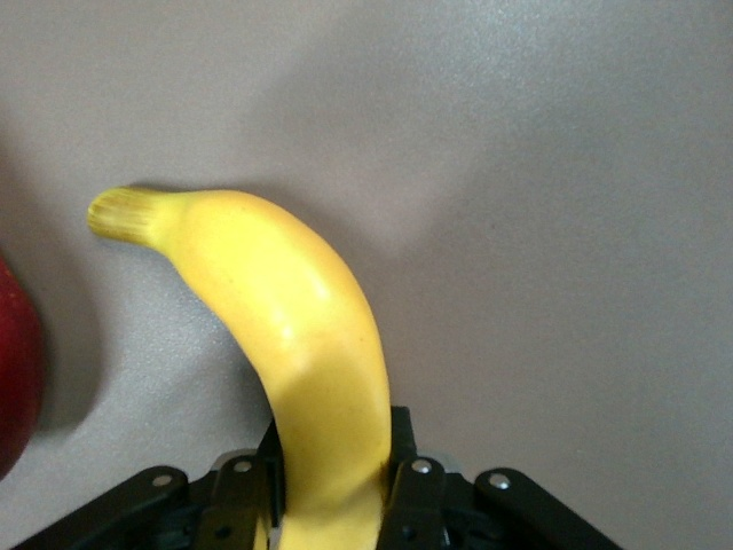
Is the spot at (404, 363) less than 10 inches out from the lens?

Yep.

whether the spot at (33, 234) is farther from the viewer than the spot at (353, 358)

Yep.

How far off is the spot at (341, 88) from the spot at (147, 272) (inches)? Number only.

3.5

